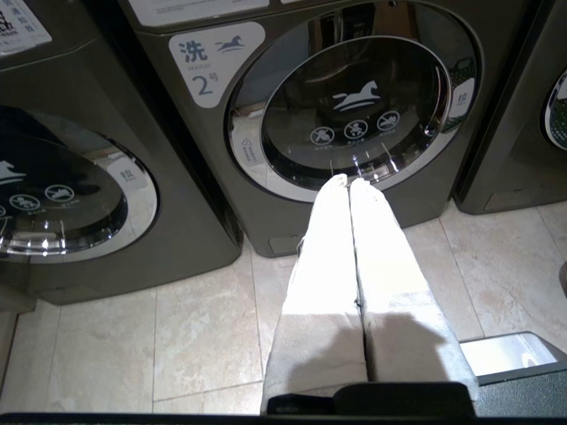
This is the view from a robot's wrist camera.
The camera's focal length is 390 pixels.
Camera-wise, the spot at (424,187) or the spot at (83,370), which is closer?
spot at (424,187)
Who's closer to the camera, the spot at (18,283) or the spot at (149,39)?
spot at (149,39)
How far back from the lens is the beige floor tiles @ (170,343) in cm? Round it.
124
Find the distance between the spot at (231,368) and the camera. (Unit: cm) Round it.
117
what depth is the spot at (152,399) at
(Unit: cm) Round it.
117
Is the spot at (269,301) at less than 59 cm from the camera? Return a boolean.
false
